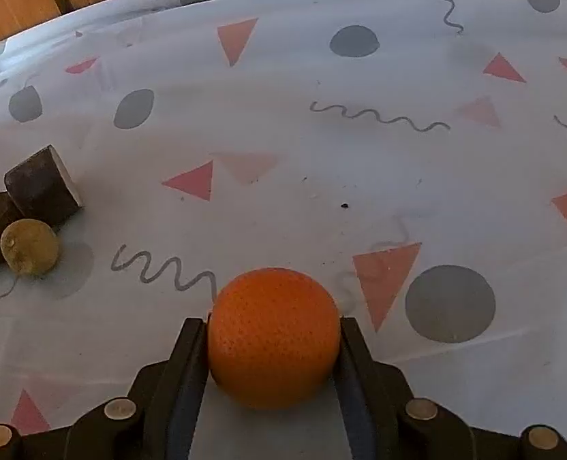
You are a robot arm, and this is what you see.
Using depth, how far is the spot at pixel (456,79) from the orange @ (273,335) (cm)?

17.7 centimeters

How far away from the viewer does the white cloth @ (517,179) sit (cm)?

15.4 centimeters

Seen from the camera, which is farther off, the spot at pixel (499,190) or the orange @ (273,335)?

The spot at pixel (499,190)

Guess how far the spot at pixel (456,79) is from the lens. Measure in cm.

20.2 centimeters

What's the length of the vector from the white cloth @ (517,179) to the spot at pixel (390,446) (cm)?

13.0 centimeters

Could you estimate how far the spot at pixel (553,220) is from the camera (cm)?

13.7 centimeters

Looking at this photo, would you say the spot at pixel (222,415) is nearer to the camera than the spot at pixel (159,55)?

Yes

